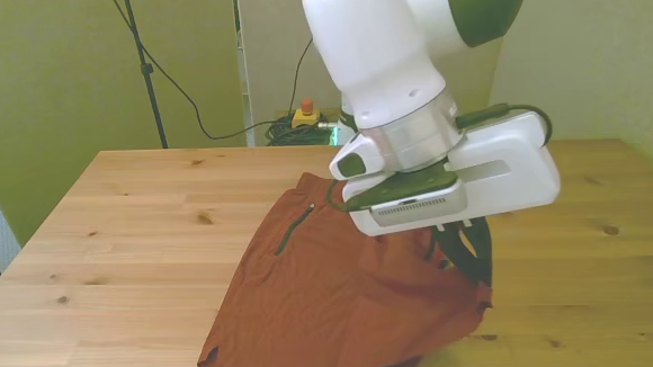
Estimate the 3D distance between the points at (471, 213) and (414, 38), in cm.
16.8
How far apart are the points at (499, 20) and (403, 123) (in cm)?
13.2
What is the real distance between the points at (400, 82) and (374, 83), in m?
0.021
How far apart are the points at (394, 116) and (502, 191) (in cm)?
11.8
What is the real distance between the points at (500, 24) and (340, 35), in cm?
15.5
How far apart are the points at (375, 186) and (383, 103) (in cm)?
10.4
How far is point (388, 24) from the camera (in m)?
0.347
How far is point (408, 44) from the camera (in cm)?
35.5
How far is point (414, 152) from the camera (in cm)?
38.0
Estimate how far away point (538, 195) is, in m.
0.373
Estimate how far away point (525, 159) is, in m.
0.362
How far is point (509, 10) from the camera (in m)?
0.393
